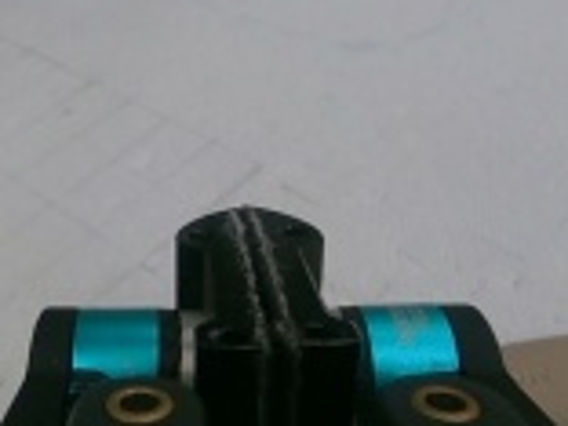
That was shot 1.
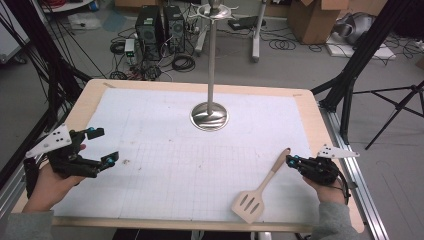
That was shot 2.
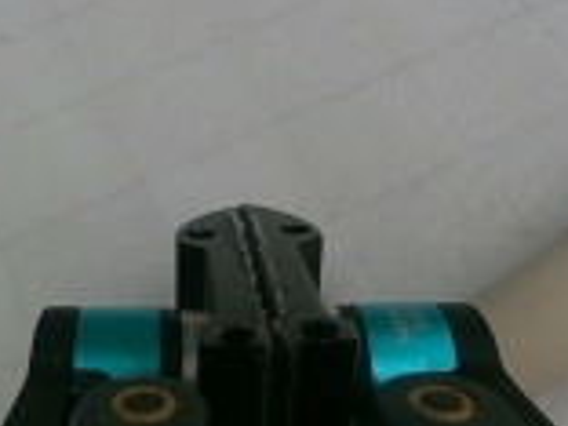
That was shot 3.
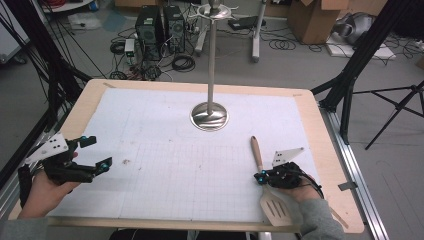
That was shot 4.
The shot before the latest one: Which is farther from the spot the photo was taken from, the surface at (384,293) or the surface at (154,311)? surface at (384,293)
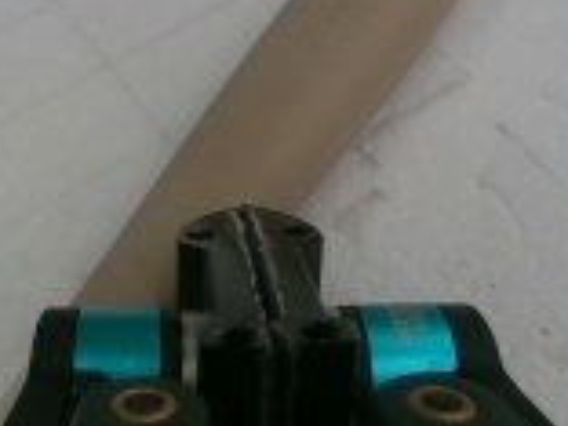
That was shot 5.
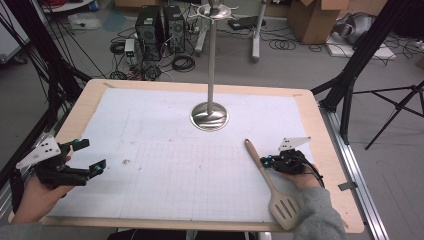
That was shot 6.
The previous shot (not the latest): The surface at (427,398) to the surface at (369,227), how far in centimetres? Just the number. 5.5
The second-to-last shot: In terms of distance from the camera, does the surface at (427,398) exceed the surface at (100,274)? no
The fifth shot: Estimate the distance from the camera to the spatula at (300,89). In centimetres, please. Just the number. 10.2
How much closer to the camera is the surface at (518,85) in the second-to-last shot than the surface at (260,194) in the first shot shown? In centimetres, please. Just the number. 8.2
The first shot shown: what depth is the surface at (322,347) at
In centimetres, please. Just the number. 7.3
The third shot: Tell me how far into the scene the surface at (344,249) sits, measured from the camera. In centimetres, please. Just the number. 11.8
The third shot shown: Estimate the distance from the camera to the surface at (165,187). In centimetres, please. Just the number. 12.3
